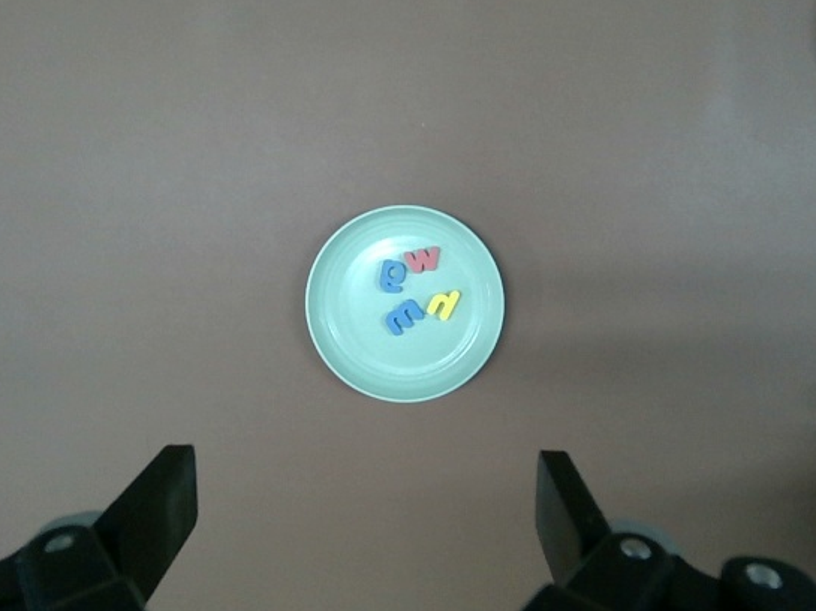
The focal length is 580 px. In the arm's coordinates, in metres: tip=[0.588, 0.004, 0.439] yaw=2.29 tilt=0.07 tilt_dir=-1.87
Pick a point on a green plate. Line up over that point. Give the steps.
Green plate: pixel (402, 357)
Where the gripper would land: (411, 307)
Error right in the image ≈ -0.011 m
Error up in the image ≈ -0.052 m
Image right, in the arm's axes = (cos(yaw), sin(yaw)) = (cos(2.29), sin(2.29)) = (-0.659, 0.752)
Image up, in the arm's axes = (-sin(yaw), cos(yaw)) = (-0.752, -0.659)
Move = error right × image right + error up × image up = -0.011 × (-0.659, 0.752) + (-0.052) × (-0.752, -0.659) = (0.046, 0.026) m
Goal = tip + move = (0.588, 0.004) + (0.046, 0.026) = (0.634, 0.030) m
Length of the move = √(0.046² + 0.026²) = 0.053 m
Lined up already (within 0.02 m)? 0.053 ≥ 0.02, so no
